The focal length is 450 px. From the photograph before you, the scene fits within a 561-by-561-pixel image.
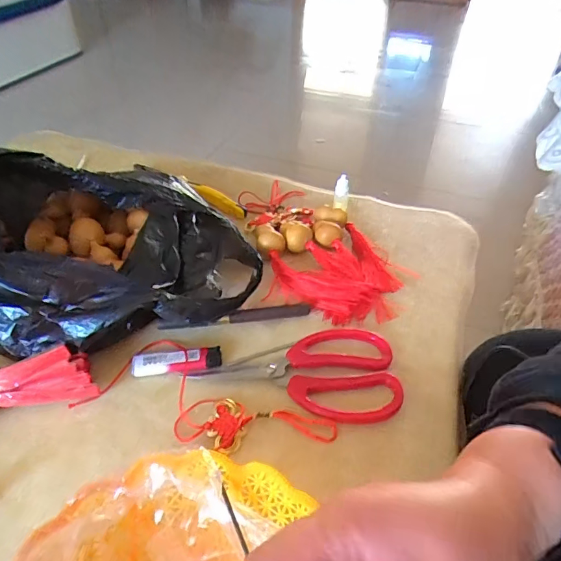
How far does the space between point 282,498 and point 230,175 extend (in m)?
0.51

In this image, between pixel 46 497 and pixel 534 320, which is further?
pixel 534 320

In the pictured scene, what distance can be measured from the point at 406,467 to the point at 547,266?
659mm

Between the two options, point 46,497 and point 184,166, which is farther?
point 184,166

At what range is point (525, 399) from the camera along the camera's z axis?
260 mm

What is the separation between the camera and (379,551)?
181 millimetres

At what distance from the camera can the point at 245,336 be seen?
45.9 centimetres

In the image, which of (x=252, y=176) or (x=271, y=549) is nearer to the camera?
(x=271, y=549)

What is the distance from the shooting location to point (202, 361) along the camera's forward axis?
419 millimetres

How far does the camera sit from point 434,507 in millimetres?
197

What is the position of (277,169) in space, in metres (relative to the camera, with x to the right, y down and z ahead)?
(-0.012, -0.443, 1.816)

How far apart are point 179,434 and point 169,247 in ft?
0.64

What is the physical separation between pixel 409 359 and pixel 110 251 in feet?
1.07

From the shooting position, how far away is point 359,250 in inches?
21.42

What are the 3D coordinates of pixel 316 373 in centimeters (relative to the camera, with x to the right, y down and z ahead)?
(3.3, 8.5, 41.4)

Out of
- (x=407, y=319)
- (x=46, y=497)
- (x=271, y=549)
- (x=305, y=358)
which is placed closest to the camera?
(x=271, y=549)

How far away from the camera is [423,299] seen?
1.642 feet

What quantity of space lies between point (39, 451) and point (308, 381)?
22.8cm

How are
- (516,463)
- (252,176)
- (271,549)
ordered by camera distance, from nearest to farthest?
(271,549), (516,463), (252,176)

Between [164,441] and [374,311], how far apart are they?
0.791 feet

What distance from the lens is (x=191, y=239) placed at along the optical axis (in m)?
0.49

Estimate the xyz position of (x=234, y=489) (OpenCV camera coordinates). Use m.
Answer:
(-0.031, 0.142, 0.309)

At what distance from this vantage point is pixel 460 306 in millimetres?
492
